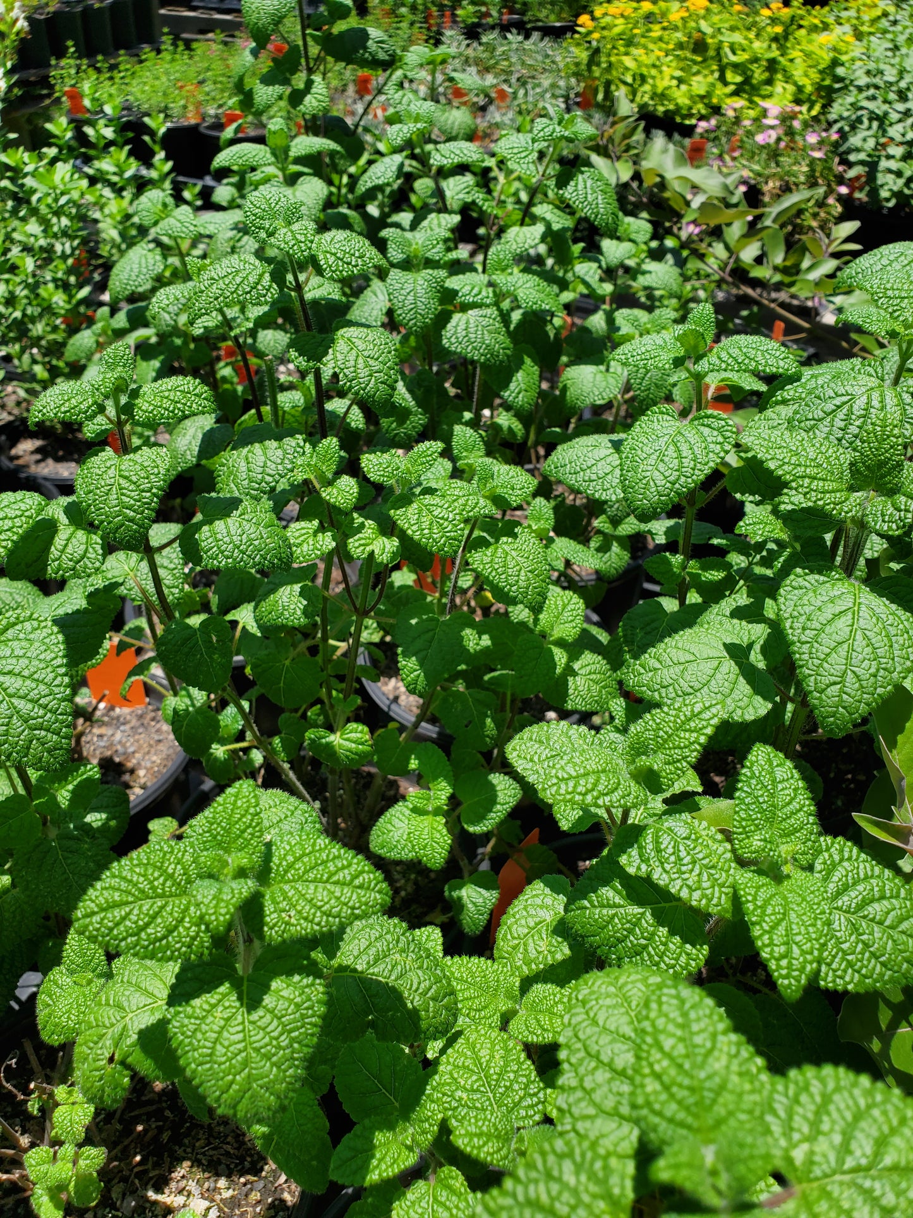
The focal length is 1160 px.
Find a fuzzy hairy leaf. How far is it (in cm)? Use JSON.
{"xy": [246, 1029], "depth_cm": 34.6}
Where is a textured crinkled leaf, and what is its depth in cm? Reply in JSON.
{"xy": [699, 1079], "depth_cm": 27.9}
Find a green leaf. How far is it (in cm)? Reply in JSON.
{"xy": [158, 904], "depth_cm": 36.1}
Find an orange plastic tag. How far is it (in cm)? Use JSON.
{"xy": [510, 883], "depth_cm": 53.4}
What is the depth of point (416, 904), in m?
0.593
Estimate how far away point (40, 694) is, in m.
0.407
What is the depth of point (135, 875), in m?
0.364
